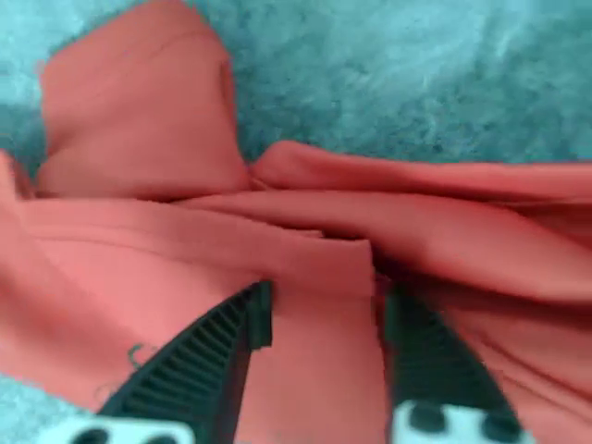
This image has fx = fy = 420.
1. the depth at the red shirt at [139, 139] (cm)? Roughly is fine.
14 centimetres
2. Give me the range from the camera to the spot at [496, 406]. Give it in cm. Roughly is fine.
8 centimetres
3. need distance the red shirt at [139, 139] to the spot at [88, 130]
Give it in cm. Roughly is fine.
2 centimetres
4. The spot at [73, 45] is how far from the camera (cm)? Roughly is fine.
14 centimetres
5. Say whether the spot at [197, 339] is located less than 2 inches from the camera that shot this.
no
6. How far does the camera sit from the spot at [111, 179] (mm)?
137 millimetres
